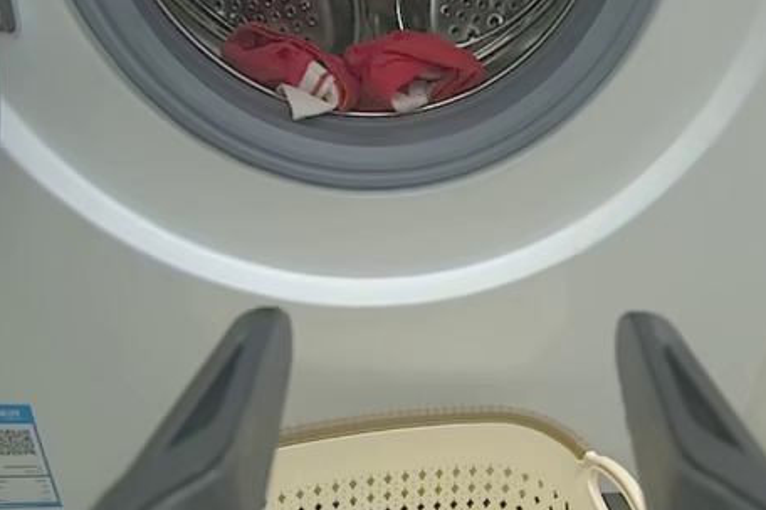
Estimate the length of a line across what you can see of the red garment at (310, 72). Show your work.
True size ≈ 9.1 cm
Edges: (227, 42), (357, 89)
Size in pixels = √((357 - 227)² + (89 - 42)²) = 138 px
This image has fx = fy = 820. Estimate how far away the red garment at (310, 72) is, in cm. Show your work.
Distance = focal length · true size / size in pixels = 820 · 9.1 / 138 = 54.1 cm
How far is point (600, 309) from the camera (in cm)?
52.1
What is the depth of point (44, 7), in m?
0.404
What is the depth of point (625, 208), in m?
0.490
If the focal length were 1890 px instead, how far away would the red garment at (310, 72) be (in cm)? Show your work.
Distance = focal length · true size / size in pixels = 1890 · 9.1 / 138 = 124.6 cm
